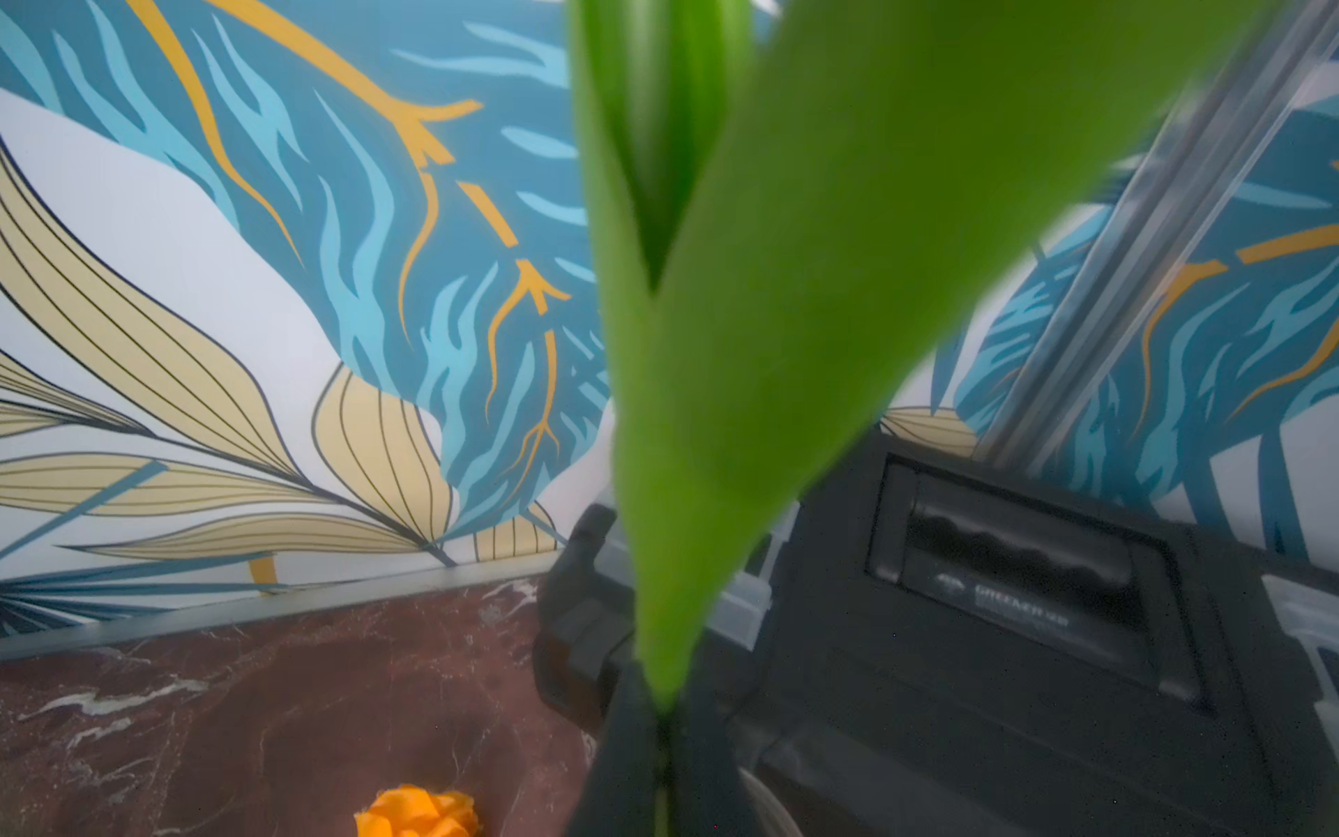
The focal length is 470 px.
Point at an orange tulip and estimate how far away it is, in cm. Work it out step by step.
Location: (406, 812)
Edges: (366, 811), (473, 811)
Span in pixels = 473 − 366 = 107 px
True span ≈ 5.9 cm
Distance = focal length × true span / span in pixels = 470 × 5.9 / 107 = 25.9 cm
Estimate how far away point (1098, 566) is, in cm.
21.8
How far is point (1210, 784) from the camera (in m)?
0.160
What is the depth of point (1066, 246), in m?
0.335
